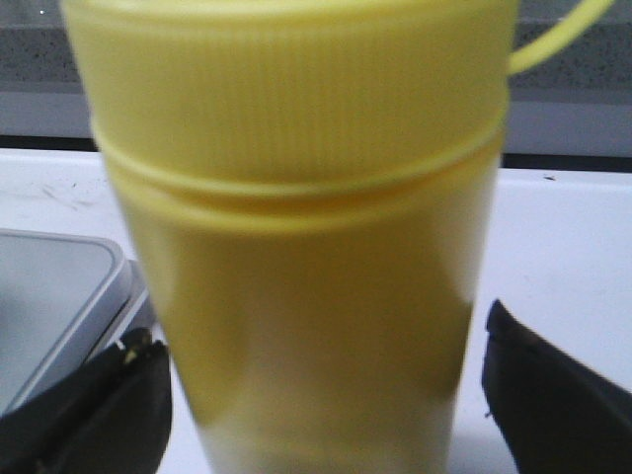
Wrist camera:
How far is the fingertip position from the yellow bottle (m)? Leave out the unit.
0.064
